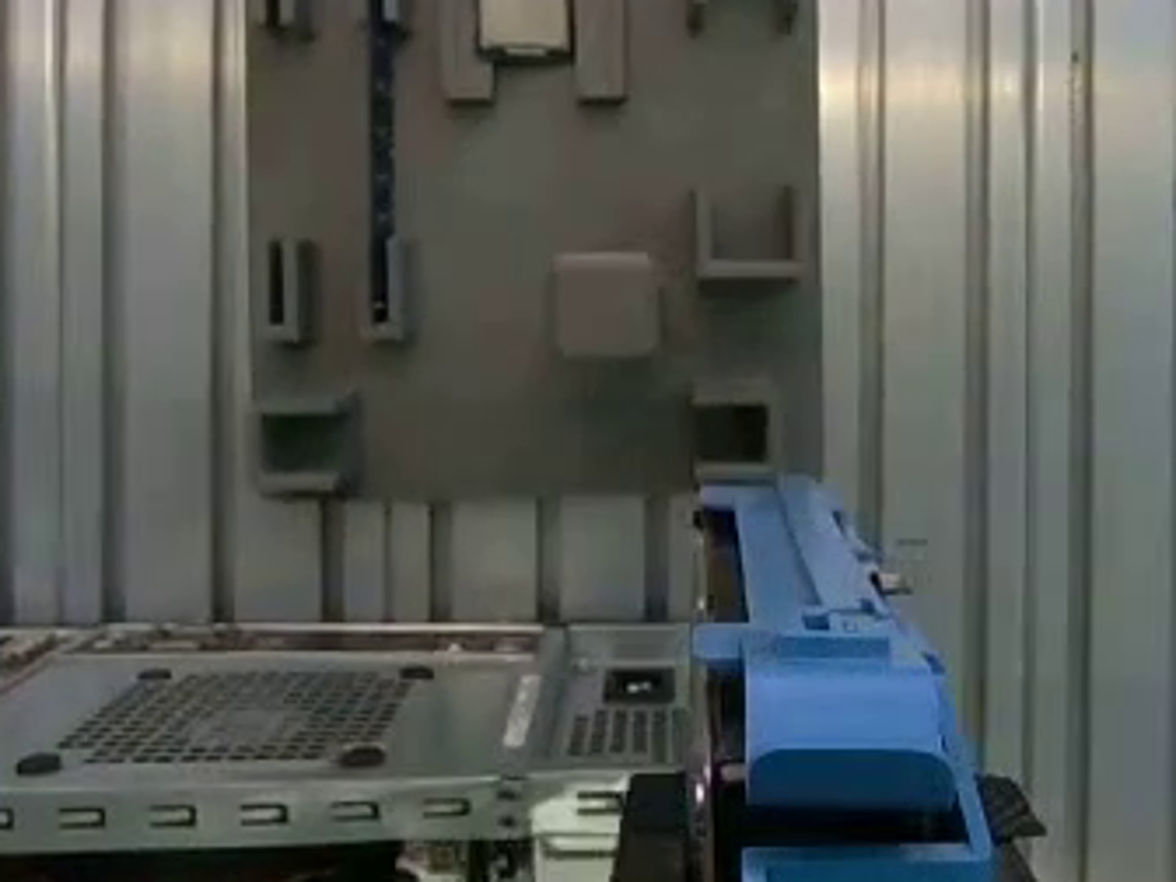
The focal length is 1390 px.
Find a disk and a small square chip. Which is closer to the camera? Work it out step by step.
Disk: pixel (831, 778), depth ~ 12.2 cm
Small square chip: pixel (530, 1), depth ~ 49.6 cm
Comparison: 12.2 < 49.6
Closer to the camera: disk
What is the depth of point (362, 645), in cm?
47.1
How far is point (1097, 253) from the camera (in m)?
0.523
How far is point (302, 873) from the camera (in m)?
0.350
